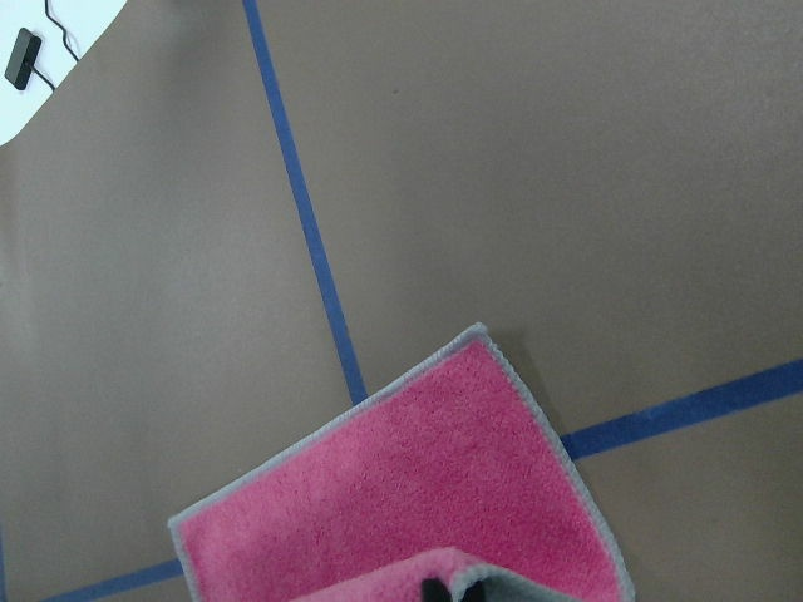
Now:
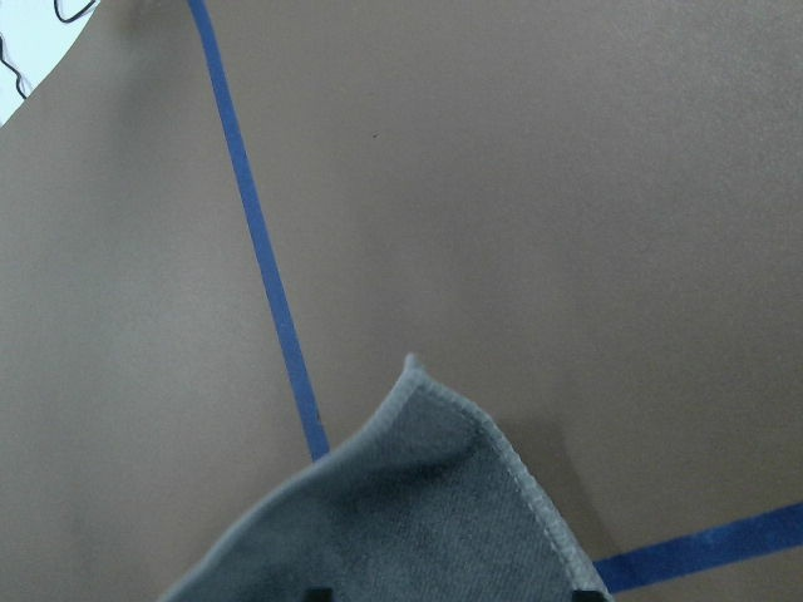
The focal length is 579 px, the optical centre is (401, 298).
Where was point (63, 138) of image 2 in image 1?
[118, 93]
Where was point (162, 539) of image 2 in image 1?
[217, 433]
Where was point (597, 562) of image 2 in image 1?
[563, 437]
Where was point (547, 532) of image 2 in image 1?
[526, 414]
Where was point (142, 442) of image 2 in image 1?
[198, 355]
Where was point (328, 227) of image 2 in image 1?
[354, 172]
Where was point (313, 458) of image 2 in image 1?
[342, 364]
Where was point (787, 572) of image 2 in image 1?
[705, 438]
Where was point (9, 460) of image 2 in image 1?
[83, 375]
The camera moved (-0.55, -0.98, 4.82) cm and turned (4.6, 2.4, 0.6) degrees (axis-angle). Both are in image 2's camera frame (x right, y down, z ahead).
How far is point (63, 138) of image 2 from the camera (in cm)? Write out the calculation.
Match in image 1: (118, 93)
Lens distortion: small
Corrected for the turn = (118, 93) rotated by (-4.6, -2.4, -0.6) degrees = (93, 143)
Disparity in x = 93 - 63 = 30 px
Pixels from centre = 93 - 401 = -308 px
Depth = (focal length * move right - pixels from centre * move ahead) / disparity = (579 * (-0.55) - (-308) * 4.82) / 30 = (-318.45 - (-1484.56)) / 30 = 1166.11 / 30 = 38.9 cm
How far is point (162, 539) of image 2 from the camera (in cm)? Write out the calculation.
Match in image 1: (217, 433)
Lens distortion: small
Corrected for the turn = (217, 433) rotated by (-4.6, -2.4, -0.6) degrees = (187, 488)
Disparity in y = 488 - 539 = -51 px
Pixels from centre = 488 - 298 = 190 px
Depth = (focal length * move down - pixels from centre * move ahead) / disparity = (579 * (-0.98) - 190 * 4.82) / (-51) = (-567.42 - 915.8) / (-51) = -1483.22 / (-51) = 29.1 cm
